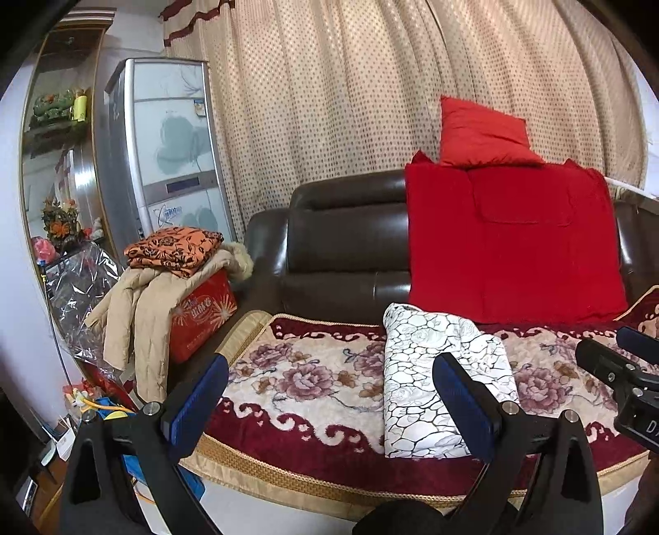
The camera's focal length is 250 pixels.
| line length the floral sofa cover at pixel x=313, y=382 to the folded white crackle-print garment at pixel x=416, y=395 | 26.3 cm |
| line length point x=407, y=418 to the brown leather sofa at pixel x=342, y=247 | 65.0 cm |
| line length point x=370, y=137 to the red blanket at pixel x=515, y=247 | 71.0 cm |
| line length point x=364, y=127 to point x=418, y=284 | 69.1 cm |
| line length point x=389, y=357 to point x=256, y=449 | 33.7 cm |
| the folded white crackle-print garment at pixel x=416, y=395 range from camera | 38.3 cm |
